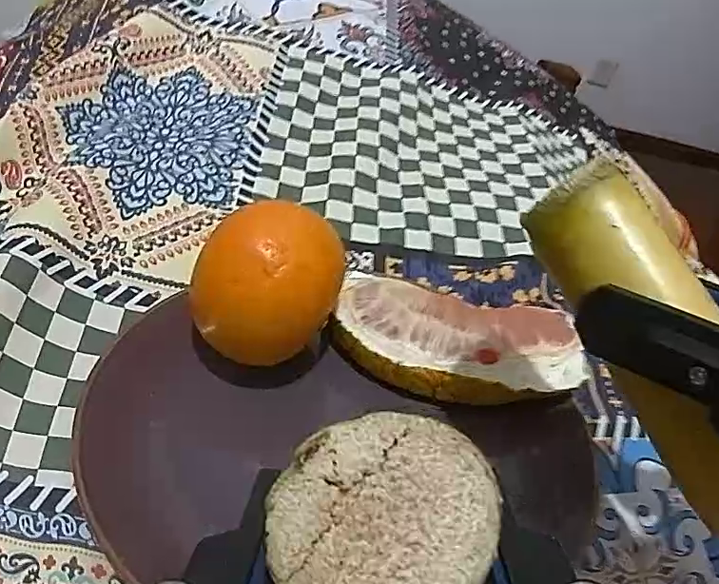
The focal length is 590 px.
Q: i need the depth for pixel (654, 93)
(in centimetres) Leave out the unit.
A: 165.8
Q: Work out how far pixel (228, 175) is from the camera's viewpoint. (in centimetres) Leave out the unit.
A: 32.4
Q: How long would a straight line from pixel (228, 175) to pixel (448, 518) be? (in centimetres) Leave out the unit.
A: 27.3
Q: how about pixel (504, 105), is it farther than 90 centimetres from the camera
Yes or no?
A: no
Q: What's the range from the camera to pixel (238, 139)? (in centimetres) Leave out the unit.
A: 34.0
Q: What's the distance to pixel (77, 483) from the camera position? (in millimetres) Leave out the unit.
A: 166
